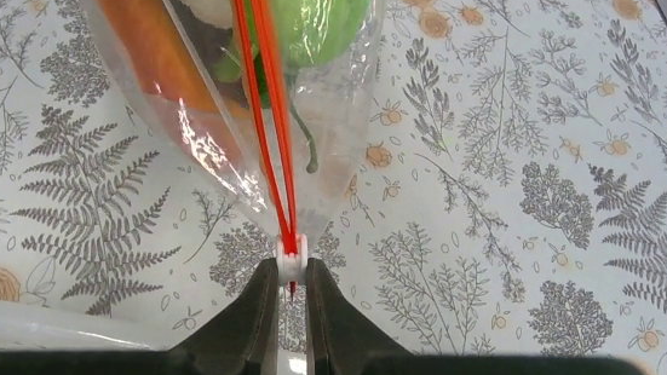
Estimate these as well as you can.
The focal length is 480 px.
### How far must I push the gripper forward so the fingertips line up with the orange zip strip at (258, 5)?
0.025 m in the pointing direction.

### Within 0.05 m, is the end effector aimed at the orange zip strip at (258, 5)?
no

